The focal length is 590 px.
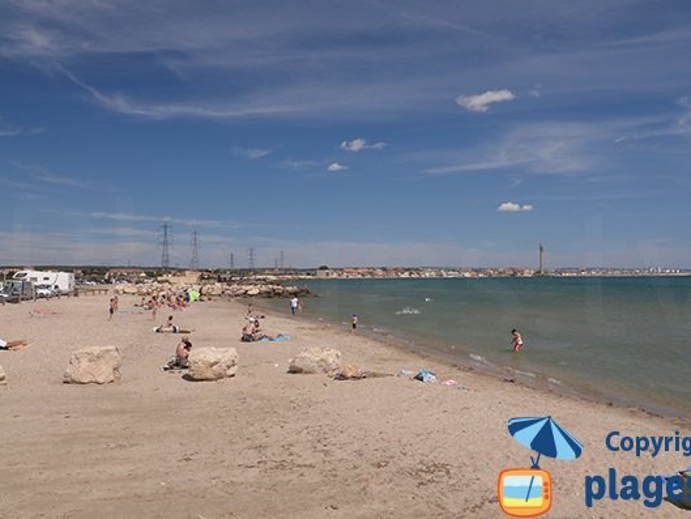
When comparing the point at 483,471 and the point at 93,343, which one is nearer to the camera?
the point at 483,471

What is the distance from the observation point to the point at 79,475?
795cm

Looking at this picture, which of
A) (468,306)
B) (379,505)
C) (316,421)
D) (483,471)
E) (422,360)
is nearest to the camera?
(379,505)

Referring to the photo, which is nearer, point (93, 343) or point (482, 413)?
point (482, 413)

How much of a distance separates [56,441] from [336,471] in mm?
4601

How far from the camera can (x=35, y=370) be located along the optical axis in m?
16.0

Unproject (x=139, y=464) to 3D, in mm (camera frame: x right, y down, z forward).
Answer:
(-2927, 2914, 8446)

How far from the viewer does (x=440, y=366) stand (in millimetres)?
20059

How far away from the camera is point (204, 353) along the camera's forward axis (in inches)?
593

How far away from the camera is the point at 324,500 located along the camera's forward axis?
23.9 ft

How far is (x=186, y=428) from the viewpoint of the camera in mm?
10491

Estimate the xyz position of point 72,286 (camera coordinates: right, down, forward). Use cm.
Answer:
(-2995, 303, 6546)

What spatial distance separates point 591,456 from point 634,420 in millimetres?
4294

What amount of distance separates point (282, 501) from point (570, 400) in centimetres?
1029

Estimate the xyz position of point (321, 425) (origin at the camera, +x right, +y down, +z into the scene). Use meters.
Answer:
(-0.43, 3.05, 10.84)

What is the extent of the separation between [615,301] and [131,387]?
71.6 metres

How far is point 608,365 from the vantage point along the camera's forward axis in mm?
22043

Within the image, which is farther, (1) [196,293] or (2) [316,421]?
(1) [196,293]

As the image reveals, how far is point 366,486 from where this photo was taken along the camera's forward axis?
25.5 ft

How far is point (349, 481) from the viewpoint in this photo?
7941mm

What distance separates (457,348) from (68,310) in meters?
27.6

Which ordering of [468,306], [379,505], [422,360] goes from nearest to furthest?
1. [379,505]
2. [422,360]
3. [468,306]

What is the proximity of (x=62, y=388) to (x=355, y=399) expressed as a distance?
22.0 ft
